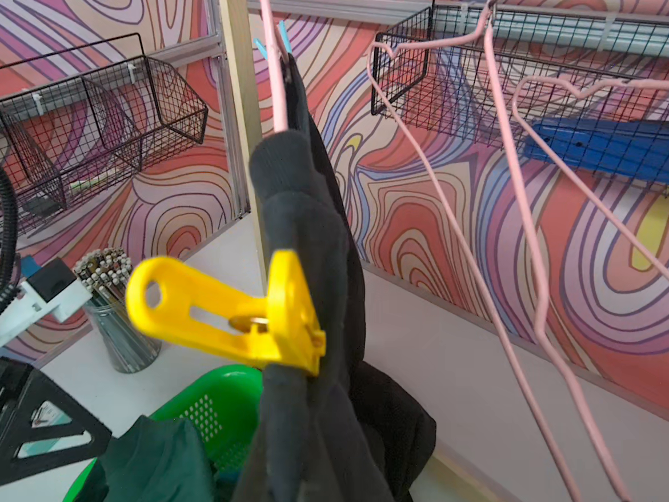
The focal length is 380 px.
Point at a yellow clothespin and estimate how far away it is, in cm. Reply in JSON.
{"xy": [273, 313], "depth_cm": 8.3}
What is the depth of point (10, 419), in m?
0.26
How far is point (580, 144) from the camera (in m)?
0.35
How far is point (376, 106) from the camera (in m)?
0.59
